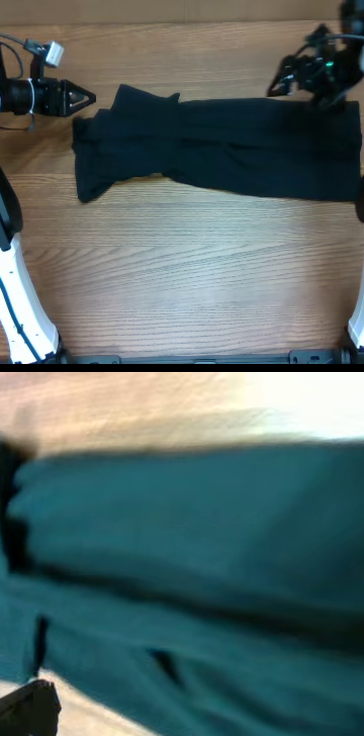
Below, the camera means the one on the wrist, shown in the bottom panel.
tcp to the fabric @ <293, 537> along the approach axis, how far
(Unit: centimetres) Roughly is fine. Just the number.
9
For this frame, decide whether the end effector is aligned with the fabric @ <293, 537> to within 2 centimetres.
Nope
